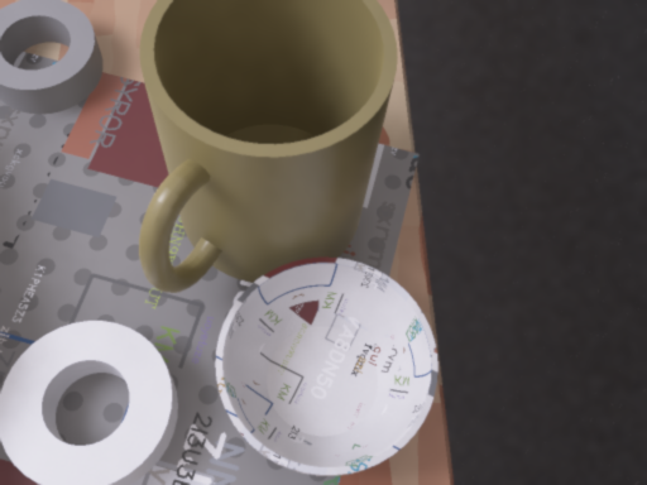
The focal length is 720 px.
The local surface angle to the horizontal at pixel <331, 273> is 78°.
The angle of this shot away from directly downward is 25°.
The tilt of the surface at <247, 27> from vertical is 0°.
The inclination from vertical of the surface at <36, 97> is 0°.
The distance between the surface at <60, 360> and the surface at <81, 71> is 5 in.
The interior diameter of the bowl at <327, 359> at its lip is 3 in.
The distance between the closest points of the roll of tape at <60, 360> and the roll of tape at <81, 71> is 4 in.
